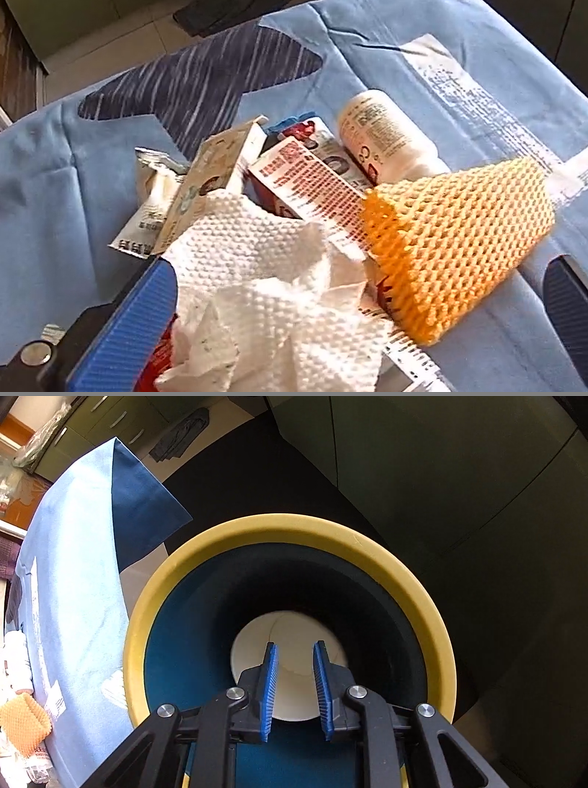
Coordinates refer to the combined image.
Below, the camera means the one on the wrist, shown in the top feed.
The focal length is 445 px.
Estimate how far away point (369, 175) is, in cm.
29.8
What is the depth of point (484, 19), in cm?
42.7
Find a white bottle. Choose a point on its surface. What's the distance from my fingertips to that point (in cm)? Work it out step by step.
Where the fingertips would meet: at (358, 254), depth ≈ 13.1 cm
White bottle: at (385, 127), depth ≈ 29.3 cm
Ahead = object depth - fingertip depth = 29.3 - 13.1 = 16.2 cm
Right of the fingertips ≈ 1.8 cm
Down from the fingertips ≈ -4.2 cm
Distance = sqrt(ahead^2 + right^2 + down^2) = sqrt(16.2^2 + 1.8^2 + (-4.2)^2) = 16.8 cm
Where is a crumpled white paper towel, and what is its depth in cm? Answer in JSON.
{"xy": [277, 315], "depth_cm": 16.3}
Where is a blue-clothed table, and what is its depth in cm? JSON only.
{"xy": [544, 358], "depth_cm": 23.3}
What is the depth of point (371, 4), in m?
0.42
